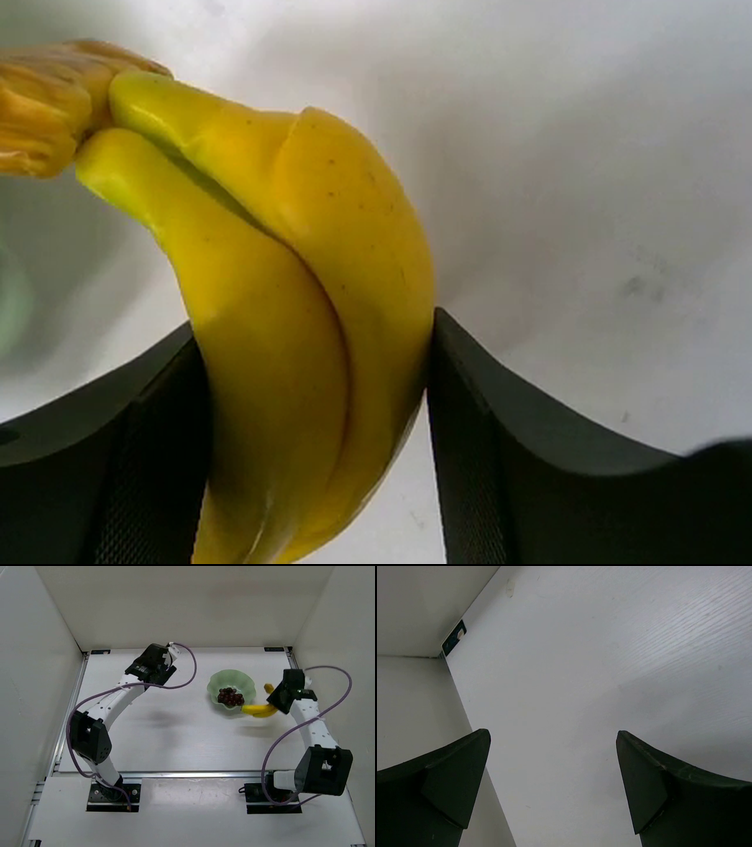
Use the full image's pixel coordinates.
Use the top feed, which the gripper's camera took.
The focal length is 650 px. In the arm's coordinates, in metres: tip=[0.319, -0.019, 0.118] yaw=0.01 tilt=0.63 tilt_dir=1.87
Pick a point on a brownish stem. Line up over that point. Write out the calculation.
Brownish stem: at (7, 107)
Going straight down, the gripper lands at: (324, 320)
Offset right in the picture ≈ -0.048 m
Offset up in the picture ≈ 0.049 m
Picture right, in the arm's axes = (cos(yaw), sin(yaw)) = (cos(0.01), sin(0.01)) = (1.000, 0.010)
Picture up, in the arm's axes = (-sin(yaw), cos(yaw)) = (-0.010, 1.000)
Move = offset right · picture right + offset up · picture up = -0.048 · (1.000, 0.010) + 0.049 · (-0.010, 1.000) = (-0.048, 0.049) m
Goal = tip + move = (0.319, -0.019) + (-0.048, 0.049) = (0.271, 0.030) m
Length of the move = √((-0.048)² + 0.049²) = 0.069 m
Lined up to begin with (within 0.02 m)? 0.069 ≥ 0.02, so no
